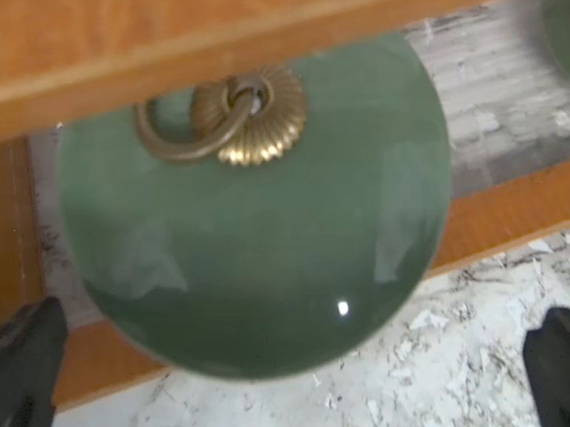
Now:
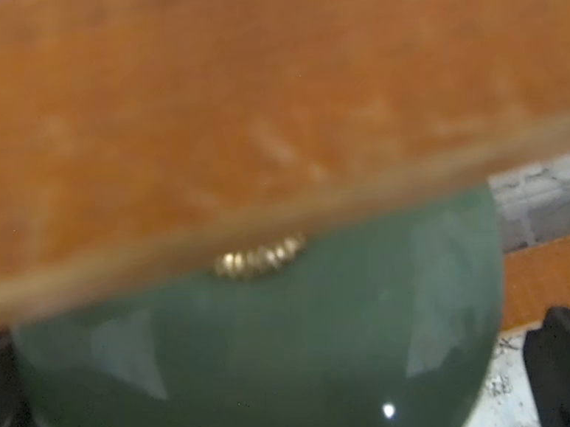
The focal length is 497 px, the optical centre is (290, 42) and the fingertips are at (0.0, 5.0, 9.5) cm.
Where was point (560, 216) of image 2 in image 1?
[515, 164]
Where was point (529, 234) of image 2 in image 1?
[488, 178]
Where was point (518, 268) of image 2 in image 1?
[476, 204]
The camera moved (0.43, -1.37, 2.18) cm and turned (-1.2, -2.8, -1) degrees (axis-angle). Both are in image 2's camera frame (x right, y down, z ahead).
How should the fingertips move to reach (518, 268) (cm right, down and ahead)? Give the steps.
Same point in image 1: (476, 204)
Lens distortion: small
With the camera's turn undone = (476, 204) rotated by (1.2, 2.8, 1) degrees = (500, 199)
Parallax in y = 199 - 268 = -69 px
Pixels from centre = 199 - 42 = 157 px
Depth = (focal length * move down - pixels from centre * move ahead) / parallax = (497 * (-1.37) - 157 * 2.18) / (-69) = (-680.89 - 342.26) / (-69) = -1023.15 / (-69) = 14.8 cm
Right of the camera ≈ 6.8 cm
Down from the camera ≈ 6.3 cm
From the fingertips = (right, down, depth) - fingertips = (6.8, 6.3, 14.8) - (0.0, 5.0, 9.5) = (6.8, 1.3, 5.3) cm
Between the fingers? no
